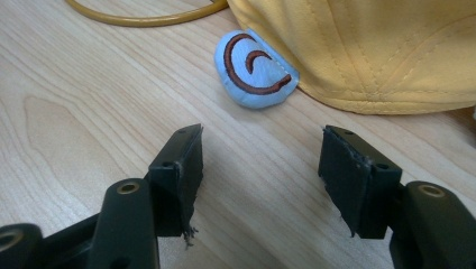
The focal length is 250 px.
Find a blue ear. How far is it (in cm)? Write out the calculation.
Pixel: (259, 79)
Edge pixels: (219, 43), (283, 101)
Span in pixels = √((283 - 219)² + (101 - 43)²) = 86 px
True span ≈ 4.3 cm
Distance = focal length · true span / span in pixels = 250 · 4.3 / 86 = 12.5 cm
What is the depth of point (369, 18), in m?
0.095
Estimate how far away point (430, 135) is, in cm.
12.0
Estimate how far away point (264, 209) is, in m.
0.103
